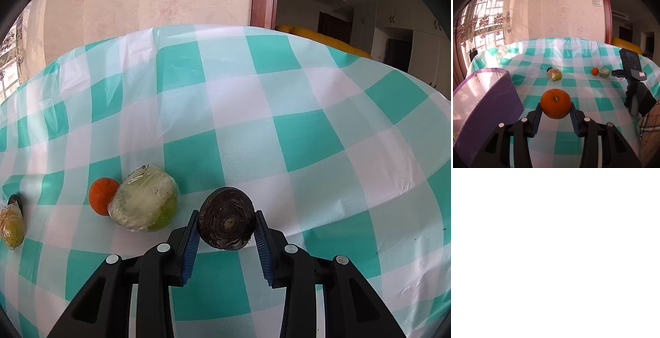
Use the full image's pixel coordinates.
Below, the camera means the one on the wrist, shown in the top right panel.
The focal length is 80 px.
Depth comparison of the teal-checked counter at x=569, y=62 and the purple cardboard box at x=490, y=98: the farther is the teal-checked counter.
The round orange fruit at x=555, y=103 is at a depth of 9.7 centimetres.
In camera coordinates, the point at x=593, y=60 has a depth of 40.2 centimetres.
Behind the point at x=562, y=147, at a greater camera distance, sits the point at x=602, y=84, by 17.2 centimetres.
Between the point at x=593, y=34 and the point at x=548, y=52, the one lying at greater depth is the point at x=593, y=34.
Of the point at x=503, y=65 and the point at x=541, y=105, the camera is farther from the point at x=503, y=65.
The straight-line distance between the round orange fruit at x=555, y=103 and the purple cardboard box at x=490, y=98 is 10.5 centimetres.
